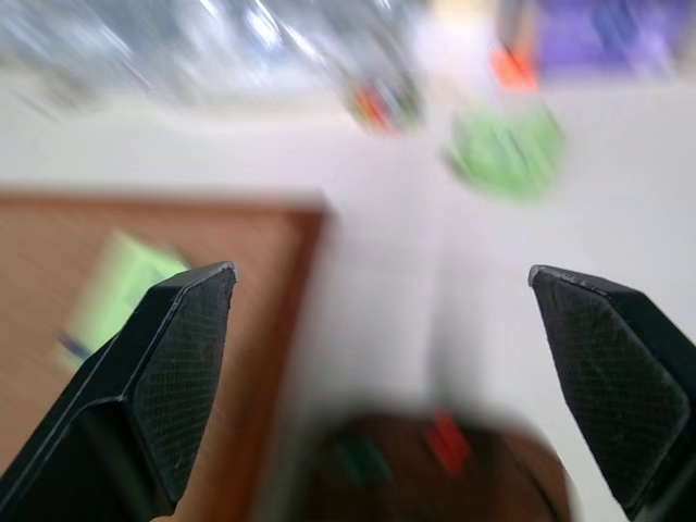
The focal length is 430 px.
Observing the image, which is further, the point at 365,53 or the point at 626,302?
the point at 365,53

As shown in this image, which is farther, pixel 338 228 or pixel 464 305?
pixel 338 228

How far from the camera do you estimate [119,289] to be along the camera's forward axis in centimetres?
23.6

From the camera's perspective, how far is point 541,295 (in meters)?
0.101

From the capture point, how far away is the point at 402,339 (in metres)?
0.204

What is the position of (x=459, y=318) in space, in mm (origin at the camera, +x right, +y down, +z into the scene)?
(57, 29, 211)

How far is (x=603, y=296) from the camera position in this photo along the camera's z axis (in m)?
0.076

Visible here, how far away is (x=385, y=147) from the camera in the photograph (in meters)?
0.335

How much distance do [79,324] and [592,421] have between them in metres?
0.232

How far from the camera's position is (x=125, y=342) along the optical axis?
6.6 centimetres

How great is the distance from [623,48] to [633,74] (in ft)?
0.115

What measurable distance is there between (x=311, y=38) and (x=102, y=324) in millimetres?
280

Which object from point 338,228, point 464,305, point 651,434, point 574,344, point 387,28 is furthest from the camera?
point 387,28

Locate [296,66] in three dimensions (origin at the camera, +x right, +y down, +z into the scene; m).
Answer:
(-0.042, -0.168, 0.372)

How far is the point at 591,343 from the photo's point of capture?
0.079 metres

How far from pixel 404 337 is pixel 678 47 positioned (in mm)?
380

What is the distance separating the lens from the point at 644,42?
36.6 cm

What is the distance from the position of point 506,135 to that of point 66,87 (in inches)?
17.76

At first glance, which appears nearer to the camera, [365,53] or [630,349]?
[630,349]

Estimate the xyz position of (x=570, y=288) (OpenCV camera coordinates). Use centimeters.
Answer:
(4.6, 0.6, 8.6)

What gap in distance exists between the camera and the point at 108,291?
0.236 metres

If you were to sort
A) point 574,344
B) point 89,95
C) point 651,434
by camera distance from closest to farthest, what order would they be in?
point 651,434 < point 574,344 < point 89,95

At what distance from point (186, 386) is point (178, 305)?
1.4 centimetres
